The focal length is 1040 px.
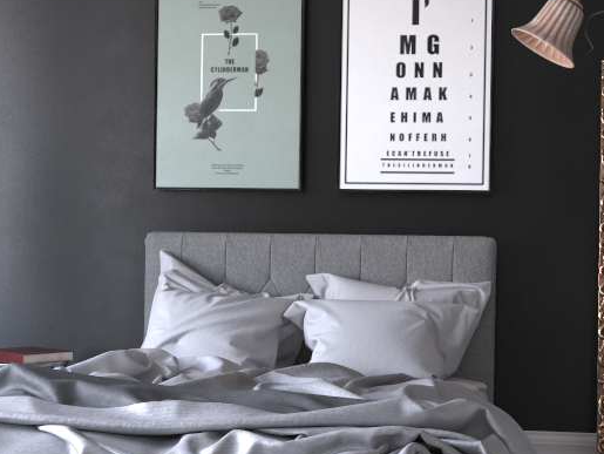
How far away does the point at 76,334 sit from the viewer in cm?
564

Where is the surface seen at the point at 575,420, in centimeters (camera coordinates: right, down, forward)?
(137, 97, 507)

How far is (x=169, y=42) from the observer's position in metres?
5.53

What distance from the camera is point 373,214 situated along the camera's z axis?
17.5 feet

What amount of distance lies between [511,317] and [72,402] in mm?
2552

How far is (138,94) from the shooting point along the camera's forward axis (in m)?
5.61

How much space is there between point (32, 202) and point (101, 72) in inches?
30.9

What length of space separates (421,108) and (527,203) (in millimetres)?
716

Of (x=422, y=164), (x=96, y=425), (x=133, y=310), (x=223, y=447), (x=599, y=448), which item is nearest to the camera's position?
(x=223, y=447)

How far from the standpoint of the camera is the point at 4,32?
578 cm

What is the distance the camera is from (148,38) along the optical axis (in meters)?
5.61

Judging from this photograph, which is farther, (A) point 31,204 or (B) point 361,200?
(A) point 31,204

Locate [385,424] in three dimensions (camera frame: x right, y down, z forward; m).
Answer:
(0.24, 0.56, 2.94)

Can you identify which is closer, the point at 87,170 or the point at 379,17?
the point at 379,17

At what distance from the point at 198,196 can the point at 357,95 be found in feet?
3.23

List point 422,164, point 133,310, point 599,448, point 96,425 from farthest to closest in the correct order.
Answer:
point 133,310
point 422,164
point 599,448
point 96,425

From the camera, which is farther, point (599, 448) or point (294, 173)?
point (294, 173)

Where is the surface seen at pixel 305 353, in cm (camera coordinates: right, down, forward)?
(2, 63, 520)

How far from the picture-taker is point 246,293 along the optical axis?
5.15 m

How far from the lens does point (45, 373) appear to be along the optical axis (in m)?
3.47

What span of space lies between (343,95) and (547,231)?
1.24 metres

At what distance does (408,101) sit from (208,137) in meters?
1.06

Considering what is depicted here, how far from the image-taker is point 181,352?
4.69m
